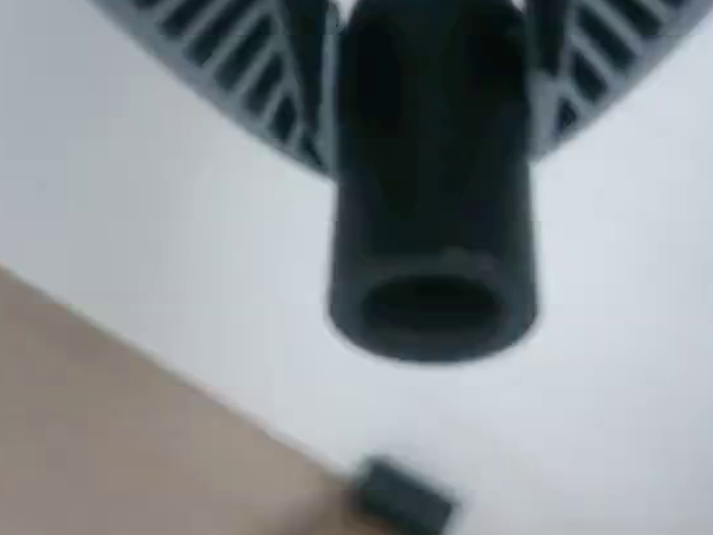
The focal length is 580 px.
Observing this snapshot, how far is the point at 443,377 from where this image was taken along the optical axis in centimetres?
34.1

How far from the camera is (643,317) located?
1.172ft

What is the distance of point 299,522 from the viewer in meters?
0.311

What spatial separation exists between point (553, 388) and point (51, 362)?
0.940 feet

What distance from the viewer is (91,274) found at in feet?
1.174

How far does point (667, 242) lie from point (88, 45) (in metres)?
0.417

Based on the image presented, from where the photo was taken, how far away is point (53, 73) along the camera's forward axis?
1.340 feet

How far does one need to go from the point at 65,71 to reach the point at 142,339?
0.671 feet

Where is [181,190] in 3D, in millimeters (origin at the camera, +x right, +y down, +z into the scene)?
(-113, -50, 382)

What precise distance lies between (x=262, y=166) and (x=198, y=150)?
4.5cm

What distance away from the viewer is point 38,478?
0.314 m

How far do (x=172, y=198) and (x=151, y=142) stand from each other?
0.150 feet

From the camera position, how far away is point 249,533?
30.8cm

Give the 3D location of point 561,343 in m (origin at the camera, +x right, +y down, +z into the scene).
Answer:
(0.122, 0.045, 0.350)

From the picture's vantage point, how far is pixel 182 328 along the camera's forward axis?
34.7 centimetres

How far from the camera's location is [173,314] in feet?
1.149

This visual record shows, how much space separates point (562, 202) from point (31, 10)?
0.395m

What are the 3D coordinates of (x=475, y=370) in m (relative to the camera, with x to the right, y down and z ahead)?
(0.070, 0.060, 0.343)
